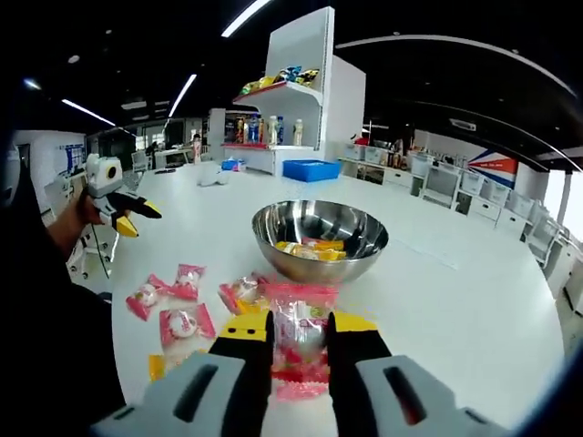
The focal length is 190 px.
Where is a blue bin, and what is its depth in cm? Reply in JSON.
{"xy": [311, 169], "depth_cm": 92.2}
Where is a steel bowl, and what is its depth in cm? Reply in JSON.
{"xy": [319, 238], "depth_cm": 34.7}
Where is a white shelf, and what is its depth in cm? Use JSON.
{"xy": [308, 111], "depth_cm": 110.9}
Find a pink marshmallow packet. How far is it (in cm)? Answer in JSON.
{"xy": [296, 305], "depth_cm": 10.7}
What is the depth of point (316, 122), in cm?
110.8
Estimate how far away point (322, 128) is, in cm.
112.2
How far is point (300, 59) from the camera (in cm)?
104.5
